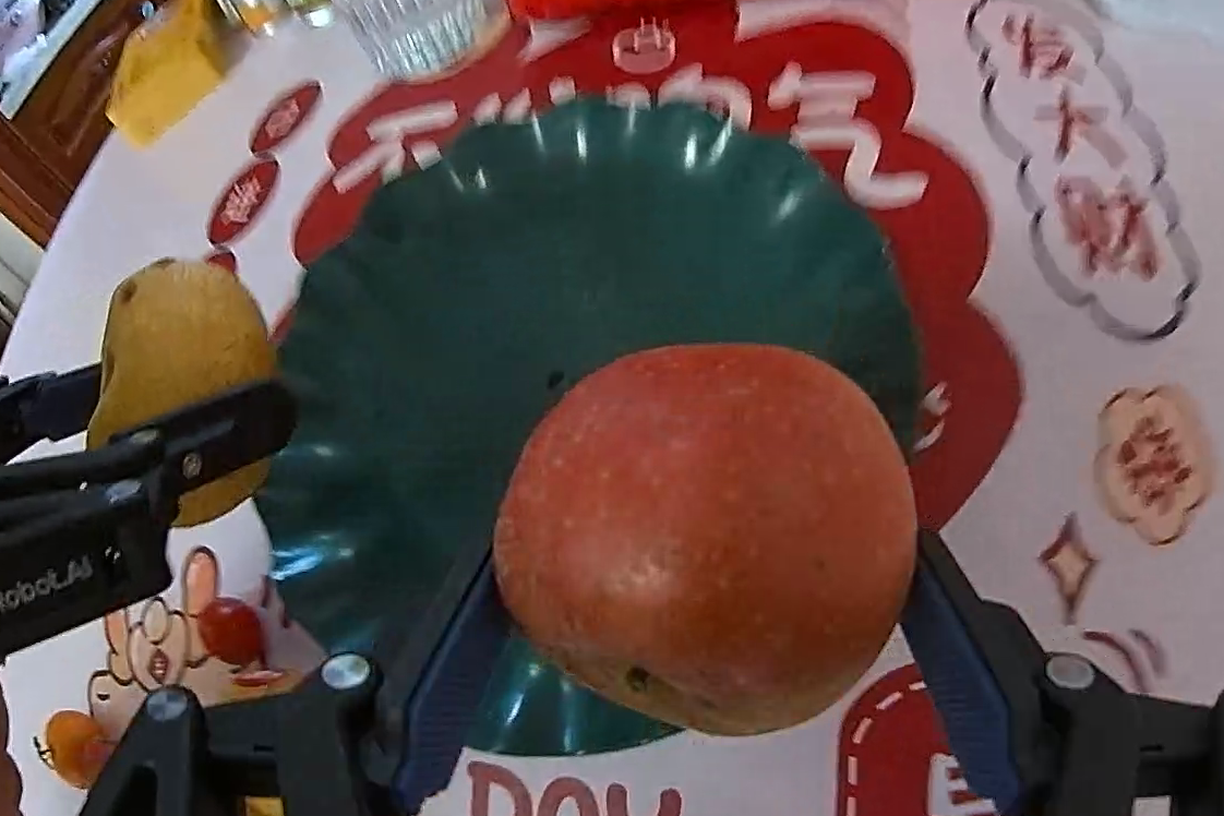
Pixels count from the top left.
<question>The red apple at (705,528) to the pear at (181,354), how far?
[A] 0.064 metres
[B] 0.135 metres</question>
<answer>[B] 0.135 metres</answer>
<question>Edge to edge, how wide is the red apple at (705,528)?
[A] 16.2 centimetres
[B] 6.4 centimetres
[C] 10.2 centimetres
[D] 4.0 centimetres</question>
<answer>[B] 6.4 centimetres</answer>
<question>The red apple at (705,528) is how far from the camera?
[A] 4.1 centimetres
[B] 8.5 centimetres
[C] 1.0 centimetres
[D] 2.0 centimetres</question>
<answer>[B] 8.5 centimetres</answer>
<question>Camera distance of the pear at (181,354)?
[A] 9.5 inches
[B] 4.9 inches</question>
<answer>[B] 4.9 inches</answer>
